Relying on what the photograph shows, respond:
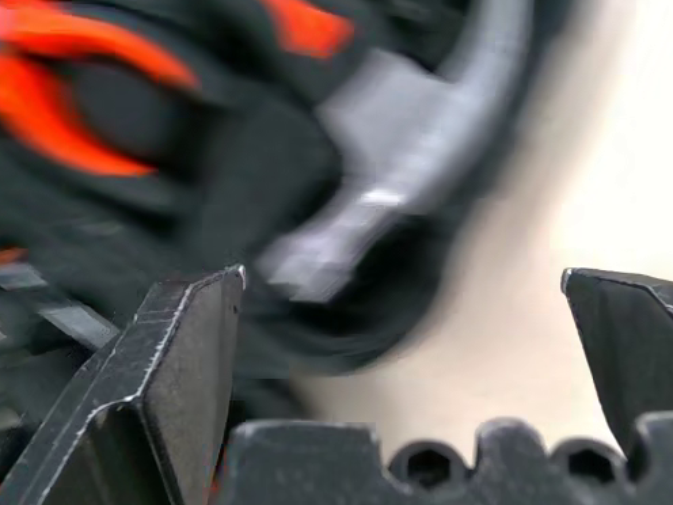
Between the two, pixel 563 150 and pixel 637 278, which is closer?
pixel 637 278

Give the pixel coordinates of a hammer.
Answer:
(402, 177)

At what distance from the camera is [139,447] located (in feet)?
0.20

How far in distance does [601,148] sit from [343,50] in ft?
0.25

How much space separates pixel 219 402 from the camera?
0.09 m

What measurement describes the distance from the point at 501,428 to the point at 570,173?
0.371 feet

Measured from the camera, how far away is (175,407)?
6.7 centimetres

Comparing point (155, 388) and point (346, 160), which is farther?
point (346, 160)

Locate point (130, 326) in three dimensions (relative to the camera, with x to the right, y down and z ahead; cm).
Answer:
(-2.7, 1.0, 7.2)

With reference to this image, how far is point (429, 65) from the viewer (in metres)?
0.14

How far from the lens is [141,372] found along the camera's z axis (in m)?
0.06

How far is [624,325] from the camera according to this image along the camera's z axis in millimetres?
81

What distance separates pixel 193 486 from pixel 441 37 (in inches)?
4.83

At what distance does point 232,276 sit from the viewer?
0.10m

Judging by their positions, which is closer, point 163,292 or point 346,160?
point 163,292

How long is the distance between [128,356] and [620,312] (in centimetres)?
7.3

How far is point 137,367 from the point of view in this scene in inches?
2.51

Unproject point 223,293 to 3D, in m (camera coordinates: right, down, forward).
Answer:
(-0.019, 0.007, 0.094)
